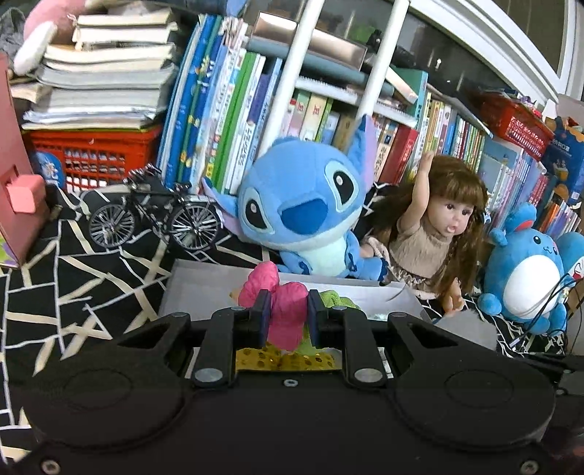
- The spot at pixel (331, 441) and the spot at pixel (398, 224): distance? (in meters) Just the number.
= 0.384
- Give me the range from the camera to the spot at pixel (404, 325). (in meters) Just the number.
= 0.084
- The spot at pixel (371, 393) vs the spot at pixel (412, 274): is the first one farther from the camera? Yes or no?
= no
